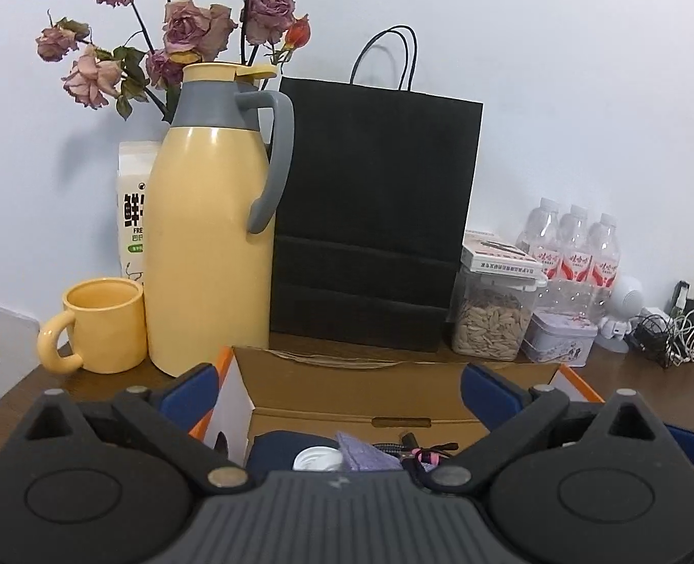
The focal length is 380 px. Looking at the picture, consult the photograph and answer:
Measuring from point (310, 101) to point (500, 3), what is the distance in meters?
0.37

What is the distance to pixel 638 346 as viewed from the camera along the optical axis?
0.56 metres

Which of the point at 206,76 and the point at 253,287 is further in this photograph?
the point at 253,287

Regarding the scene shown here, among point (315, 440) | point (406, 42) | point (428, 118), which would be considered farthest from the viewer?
point (406, 42)

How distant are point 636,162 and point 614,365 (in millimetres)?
362

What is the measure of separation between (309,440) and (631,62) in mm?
773

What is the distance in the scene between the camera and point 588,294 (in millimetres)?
538

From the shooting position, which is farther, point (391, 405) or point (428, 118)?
point (428, 118)

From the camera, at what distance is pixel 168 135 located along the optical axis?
31.4cm

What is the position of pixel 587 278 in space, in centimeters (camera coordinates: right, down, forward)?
(39.2, -0.3, 53.3)

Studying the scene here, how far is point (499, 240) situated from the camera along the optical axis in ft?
1.71

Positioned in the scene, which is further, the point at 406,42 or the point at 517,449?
the point at 406,42

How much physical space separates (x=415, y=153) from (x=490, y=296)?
20.4 centimetres

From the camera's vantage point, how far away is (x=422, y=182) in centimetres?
44.1

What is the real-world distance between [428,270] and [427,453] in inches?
9.76

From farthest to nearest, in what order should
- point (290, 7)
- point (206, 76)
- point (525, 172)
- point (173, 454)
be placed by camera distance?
1. point (525, 172)
2. point (290, 7)
3. point (206, 76)
4. point (173, 454)

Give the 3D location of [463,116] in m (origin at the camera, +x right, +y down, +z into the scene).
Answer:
(0.139, -0.195, 0.408)

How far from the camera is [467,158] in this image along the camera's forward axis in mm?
422

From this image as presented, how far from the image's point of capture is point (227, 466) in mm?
62

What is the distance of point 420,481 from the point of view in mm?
60

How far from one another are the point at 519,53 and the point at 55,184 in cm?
85.8

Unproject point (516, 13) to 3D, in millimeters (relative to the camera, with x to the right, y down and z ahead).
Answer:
(275, -428, 453)

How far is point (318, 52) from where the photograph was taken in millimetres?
491
